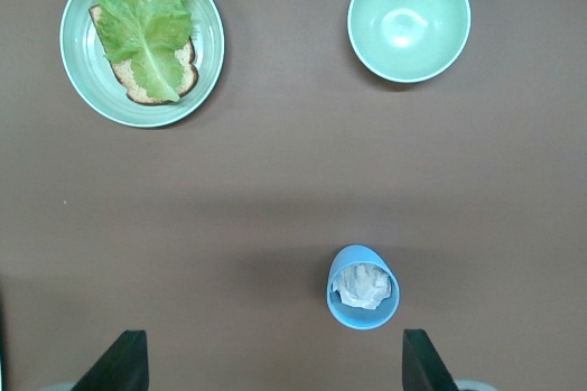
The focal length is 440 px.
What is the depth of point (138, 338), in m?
0.144
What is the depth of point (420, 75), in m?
0.501
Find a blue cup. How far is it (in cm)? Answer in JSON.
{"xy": [356, 318], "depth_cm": 48.8}
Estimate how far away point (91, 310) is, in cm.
58.9
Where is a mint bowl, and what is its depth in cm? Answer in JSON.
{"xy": [408, 14], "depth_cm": 51.5}
